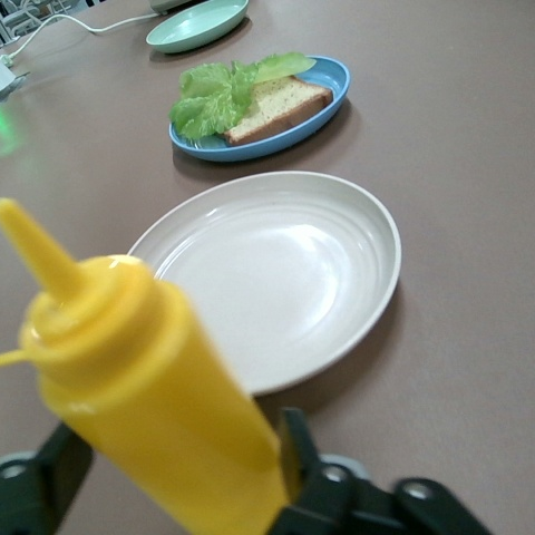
To land on the plate at (x=284, y=261), should the yellow squeeze bottle at (x=133, y=373) move up or down on screen? Up.
If the robot picked up the yellow squeeze bottle at (x=133, y=373), would it need to carry it left or right to reach the lettuce leaf at (x=215, y=91)? Right.
Gripper stays still; the plate at (x=284, y=261) moves. Left or right in the image to align? Left.
Within the camera frame, is the yellow squeeze bottle at (x=133, y=373) situated up or down from the lettuce leaf at (x=215, y=91)? Down.
What depth direction, closer to the camera or farther from it, takes the lettuce leaf at (x=215, y=91) to the plate at (x=284, y=261)? Closer.
The yellow squeeze bottle at (x=133, y=373) is the goal; which way does the lettuce leaf at (x=215, y=91) move relative to the camera: farther or closer? Closer.
